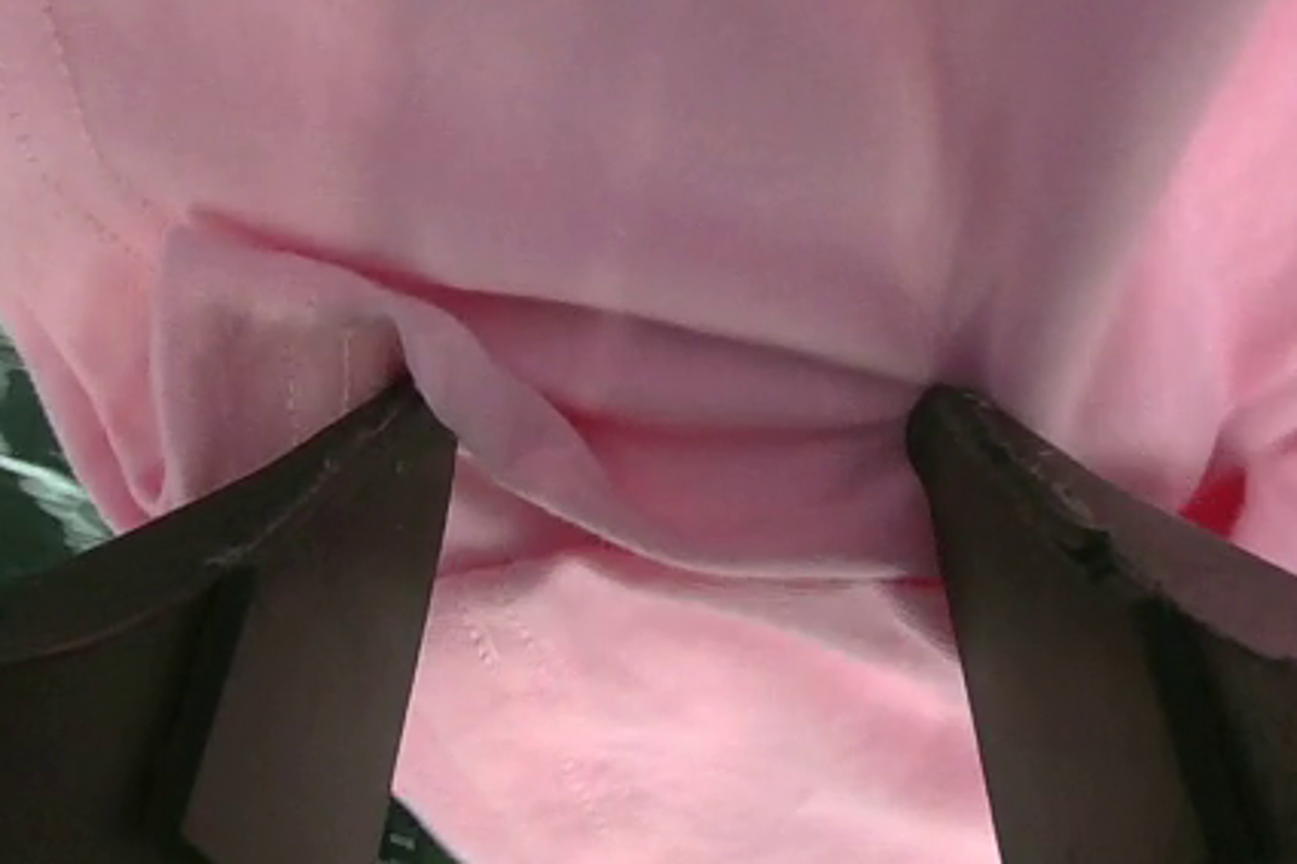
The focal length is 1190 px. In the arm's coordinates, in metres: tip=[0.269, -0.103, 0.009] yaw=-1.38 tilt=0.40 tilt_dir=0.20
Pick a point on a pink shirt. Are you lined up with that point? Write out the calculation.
Pink shirt: pixel (1136, 32)
Spot straight below the gripper: (688, 424)
Gap right in the picture ≈ 0.045 m
Gap up in the picture ≈ 0.053 m
Picture right, in the arm's axes = (cos(yaw), sin(yaw)) = (cos(-1.38), sin(-1.38)) = (0.190, -0.982)
Picture up, in the arm's axes = (-sin(yaw), cos(yaw)) = (0.982, 0.190)
Move = gap right × picture right + gap up × picture up = 0.045 × (0.190, -0.982) + 0.053 × (0.982, 0.190) = (0.061, -0.034) m
New position = tip + move = (0.269, -0.103) + (0.061, -0.034) = (0.330, -0.137) m
Distance to move = √(0.061² + (-0.034)²) = 0.070 m
Lined up (within 0.02 m)? 0.070 ≥ 0.02, so no
